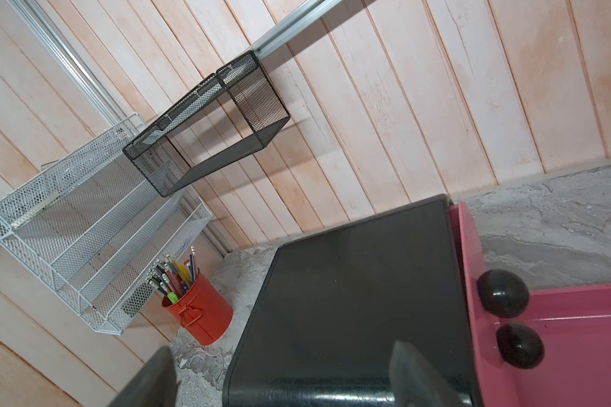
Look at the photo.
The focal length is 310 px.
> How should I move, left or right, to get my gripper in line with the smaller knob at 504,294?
right
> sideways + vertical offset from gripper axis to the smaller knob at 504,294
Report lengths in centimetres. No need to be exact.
15 cm to the right, then 7 cm down
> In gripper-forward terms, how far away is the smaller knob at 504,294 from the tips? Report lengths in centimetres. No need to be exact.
around 10 cm
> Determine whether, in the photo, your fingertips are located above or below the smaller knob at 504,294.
below
